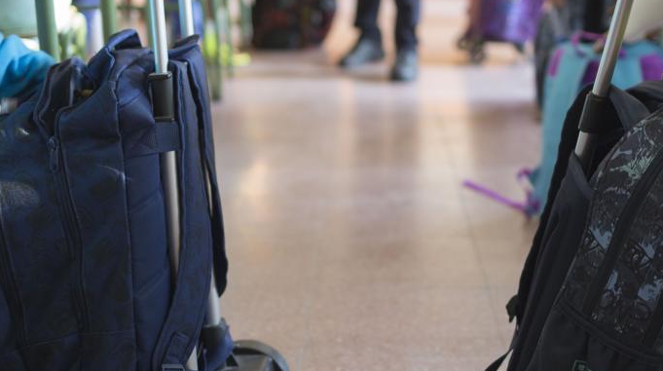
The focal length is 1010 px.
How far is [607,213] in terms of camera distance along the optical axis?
1.02m

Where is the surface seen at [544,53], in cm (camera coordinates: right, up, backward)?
(65, 40, -304)

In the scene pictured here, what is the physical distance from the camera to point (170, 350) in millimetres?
1110

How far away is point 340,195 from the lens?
2388 mm

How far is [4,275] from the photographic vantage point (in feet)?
3.55

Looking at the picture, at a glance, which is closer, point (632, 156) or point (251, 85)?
point (632, 156)

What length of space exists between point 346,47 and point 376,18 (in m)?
0.48

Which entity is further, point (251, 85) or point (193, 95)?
point (251, 85)

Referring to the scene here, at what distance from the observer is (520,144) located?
9.32 ft

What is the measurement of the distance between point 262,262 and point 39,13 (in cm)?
79

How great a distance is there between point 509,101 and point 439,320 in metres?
1.84

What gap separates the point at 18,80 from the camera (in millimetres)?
1163

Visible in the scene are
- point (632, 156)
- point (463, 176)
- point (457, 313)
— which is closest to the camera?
point (632, 156)

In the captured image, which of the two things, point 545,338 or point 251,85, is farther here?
point 251,85

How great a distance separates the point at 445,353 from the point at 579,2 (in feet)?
5.05

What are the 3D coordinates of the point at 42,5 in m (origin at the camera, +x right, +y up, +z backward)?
(-0.37, 0.23, -1.30)

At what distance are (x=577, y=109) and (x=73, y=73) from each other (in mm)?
557

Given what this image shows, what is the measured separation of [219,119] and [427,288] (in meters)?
1.47

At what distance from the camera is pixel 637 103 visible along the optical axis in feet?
3.50

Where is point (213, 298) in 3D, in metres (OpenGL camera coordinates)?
(-0.14, -0.14, -1.24)

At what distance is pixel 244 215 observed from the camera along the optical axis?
224 centimetres

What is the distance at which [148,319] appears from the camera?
1.10 meters

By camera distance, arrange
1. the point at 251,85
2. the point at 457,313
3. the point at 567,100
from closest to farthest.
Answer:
the point at 457,313
the point at 567,100
the point at 251,85
